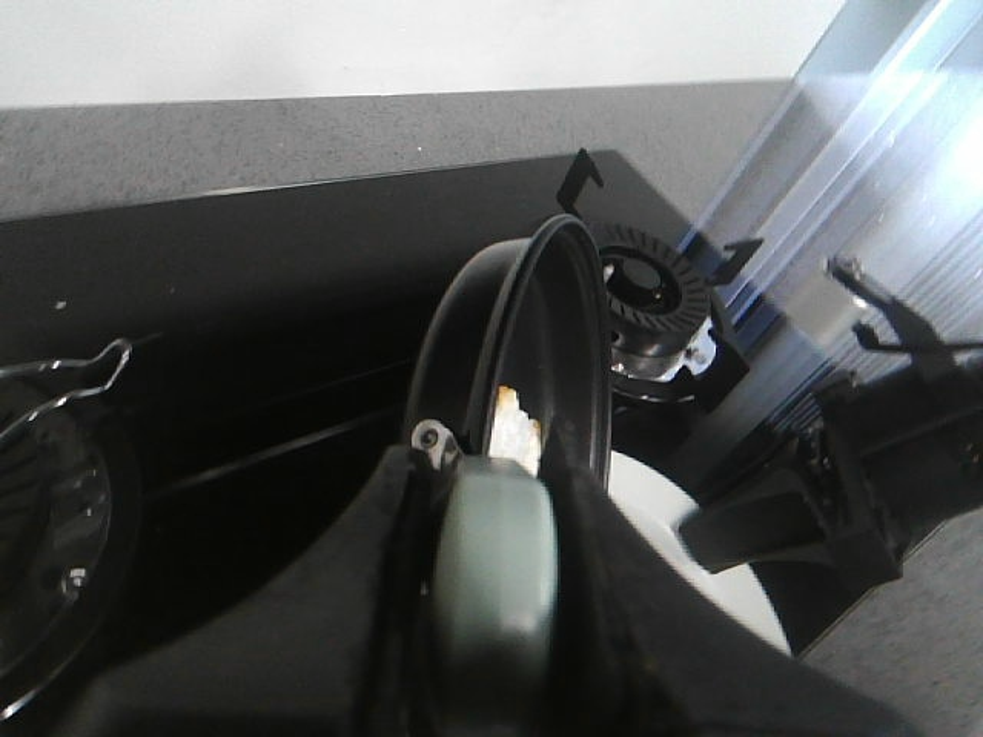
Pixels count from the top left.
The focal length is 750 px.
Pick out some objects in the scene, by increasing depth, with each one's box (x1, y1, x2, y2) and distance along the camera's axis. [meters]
food piece: [488, 385, 542, 476], 0.220 m
white plate: [608, 453, 789, 654], 0.383 m
black gas stove: [0, 152, 859, 734], 0.433 m

